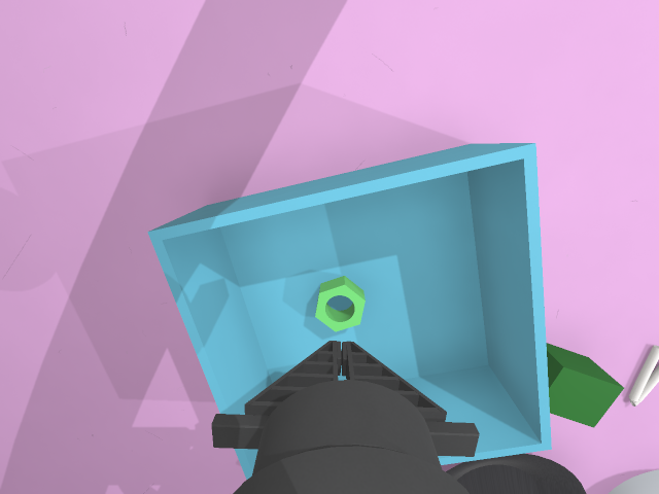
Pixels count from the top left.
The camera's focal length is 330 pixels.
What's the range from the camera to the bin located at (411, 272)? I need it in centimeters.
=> approximately 24 cm
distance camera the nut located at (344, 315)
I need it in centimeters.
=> approximately 24 cm
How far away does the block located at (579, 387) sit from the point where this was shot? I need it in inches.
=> approximately 9 in
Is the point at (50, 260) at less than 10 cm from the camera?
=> no
